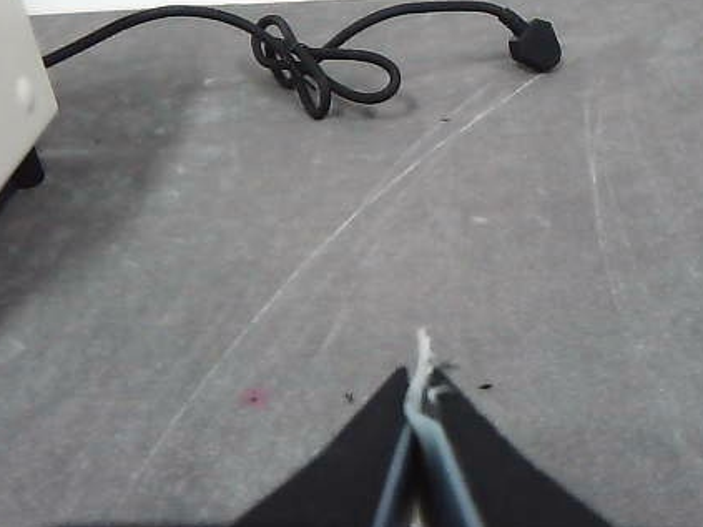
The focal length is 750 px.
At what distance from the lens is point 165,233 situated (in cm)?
39.2

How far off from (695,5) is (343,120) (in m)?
0.351

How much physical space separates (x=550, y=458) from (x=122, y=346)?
0.180 metres

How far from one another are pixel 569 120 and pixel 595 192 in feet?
0.290

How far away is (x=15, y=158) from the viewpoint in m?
0.401

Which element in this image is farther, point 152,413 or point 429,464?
point 152,413

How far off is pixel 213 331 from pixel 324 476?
0.791ft

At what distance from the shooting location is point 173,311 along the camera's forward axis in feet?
1.114

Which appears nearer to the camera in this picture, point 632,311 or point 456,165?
point 632,311

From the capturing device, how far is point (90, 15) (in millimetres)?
708

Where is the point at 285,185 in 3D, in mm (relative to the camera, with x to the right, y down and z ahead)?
(-37, -44, 423)

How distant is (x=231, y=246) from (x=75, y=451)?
12.8cm

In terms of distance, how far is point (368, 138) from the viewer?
462 mm

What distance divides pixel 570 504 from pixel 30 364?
28.2 centimetres

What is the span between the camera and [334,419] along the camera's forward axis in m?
0.279

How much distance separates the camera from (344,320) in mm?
323

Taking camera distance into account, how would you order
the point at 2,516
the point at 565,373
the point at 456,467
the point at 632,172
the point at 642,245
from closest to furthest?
the point at 456,467 → the point at 2,516 → the point at 565,373 → the point at 642,245 → the point at 632,172

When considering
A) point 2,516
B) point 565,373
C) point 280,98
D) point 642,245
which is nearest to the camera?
point 2,516

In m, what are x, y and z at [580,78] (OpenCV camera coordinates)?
(0.160, -0.130, 0.511)

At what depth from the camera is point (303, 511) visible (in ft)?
0.272

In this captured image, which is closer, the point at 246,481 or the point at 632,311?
the point at 246,481

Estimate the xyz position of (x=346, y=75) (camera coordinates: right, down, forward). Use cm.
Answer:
(-0.4, -13.6, 54.2)

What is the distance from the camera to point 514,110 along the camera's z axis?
18.85 inches
